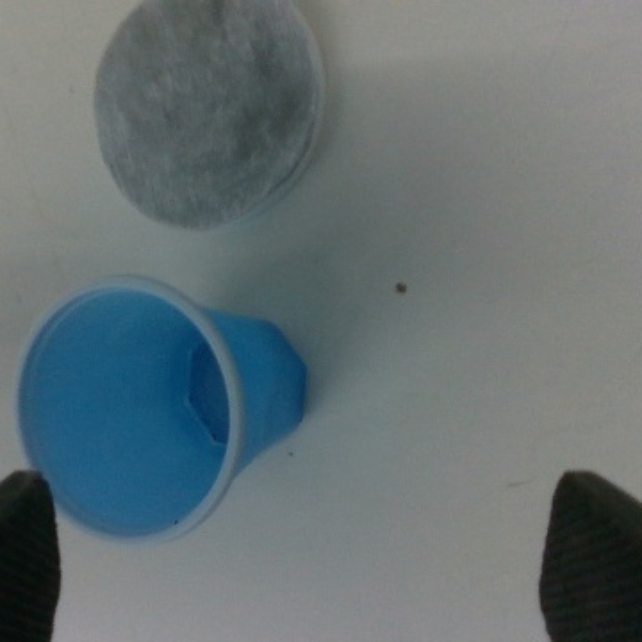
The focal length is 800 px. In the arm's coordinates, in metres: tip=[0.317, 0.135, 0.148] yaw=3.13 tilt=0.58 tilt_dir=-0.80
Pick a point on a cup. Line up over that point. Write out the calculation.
Cup: pixel (154, 409)
Where the gripper would land: (467, 452)
Gap right in the picture ≈ -0.092 m
Gap up in the picture ≈ 0.012 m
Picture right, in the arm's axes = (cos(yaw), sin(yaw)) = (cos(3.13), sin(3.13)) = (-1.000, 0.012)
Picture up, in the arm's axes = (-sin(yaw), cos(yaw)) = (-0.012, -1.000)
Move = gap right × picture right + gap up × picture up = -0.092 × (-1.000, 0.012) + 0.012 × (-0.012, -1.000) = (0.092, -0.013) m
New position = tip + move = (0.317, 0.135) + (0.092, -0.013) = (0.409, 0.122) m
Length of the move = √(0.092² + (-0.013)²) = 0.093 m
Lined up before moving (within 0.02 m)? 0.093 ≥ 0.02, so no
